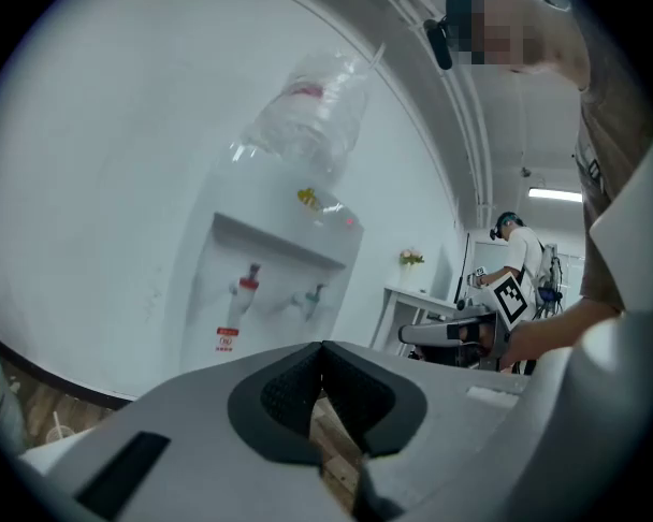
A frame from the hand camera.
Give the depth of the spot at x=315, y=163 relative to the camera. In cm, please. 32.9 cm
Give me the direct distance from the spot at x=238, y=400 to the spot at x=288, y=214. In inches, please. 8.8 in
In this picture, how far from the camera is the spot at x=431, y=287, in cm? 173.6 cm
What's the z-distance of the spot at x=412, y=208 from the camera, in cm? 116.0 cm
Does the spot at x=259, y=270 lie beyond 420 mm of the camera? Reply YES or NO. NO
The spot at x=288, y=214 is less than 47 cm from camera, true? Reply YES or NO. YES
